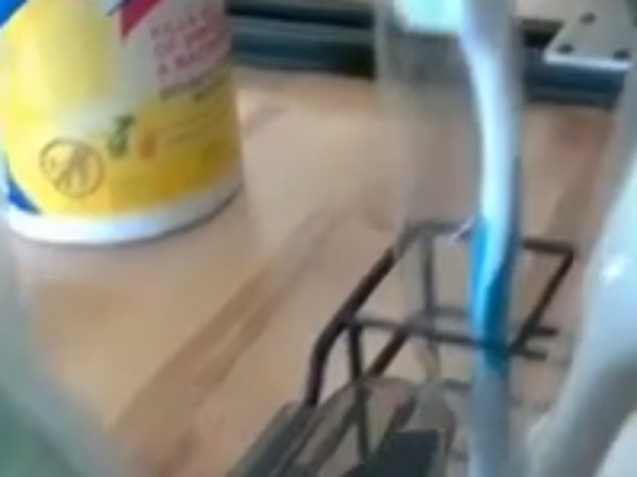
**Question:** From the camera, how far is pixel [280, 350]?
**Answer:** Roughly 375 mm.

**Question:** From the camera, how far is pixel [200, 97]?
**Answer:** Roughly 426 mm.

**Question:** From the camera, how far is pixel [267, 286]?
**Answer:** Roughly 413 mm.

